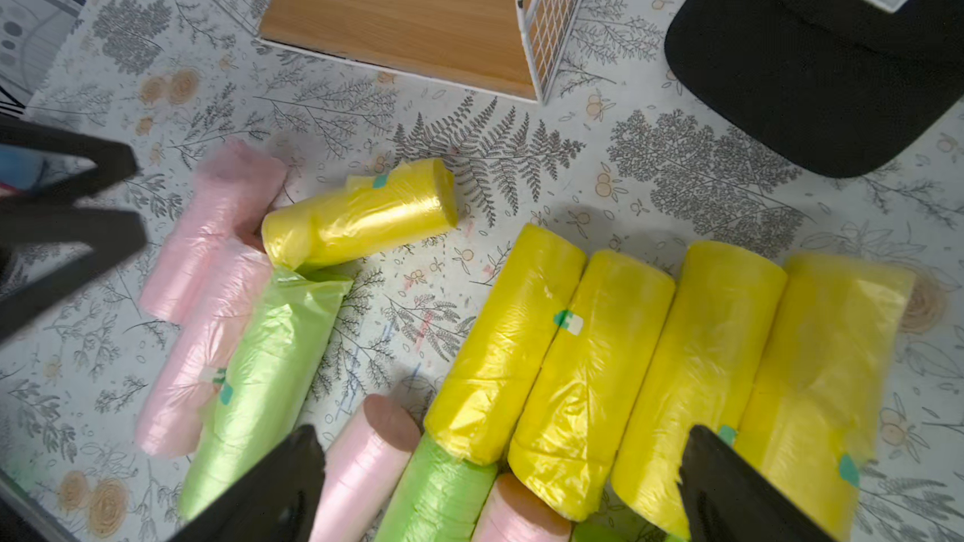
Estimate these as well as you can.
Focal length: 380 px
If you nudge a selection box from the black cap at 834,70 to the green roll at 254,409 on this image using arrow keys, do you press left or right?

left

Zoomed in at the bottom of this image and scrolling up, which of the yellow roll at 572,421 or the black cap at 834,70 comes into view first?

the yellow roll

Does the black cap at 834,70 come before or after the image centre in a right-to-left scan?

before

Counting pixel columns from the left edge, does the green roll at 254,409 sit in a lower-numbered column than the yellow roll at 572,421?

yes

